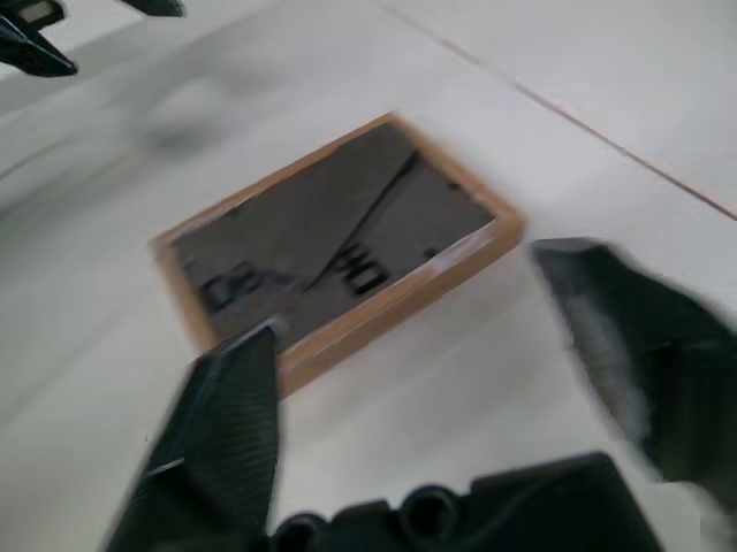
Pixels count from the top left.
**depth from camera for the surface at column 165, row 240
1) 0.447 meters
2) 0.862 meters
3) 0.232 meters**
3

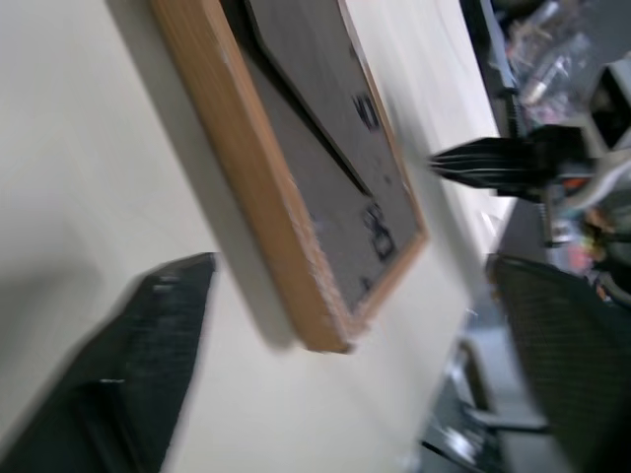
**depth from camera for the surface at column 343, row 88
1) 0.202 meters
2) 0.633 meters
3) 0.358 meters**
1

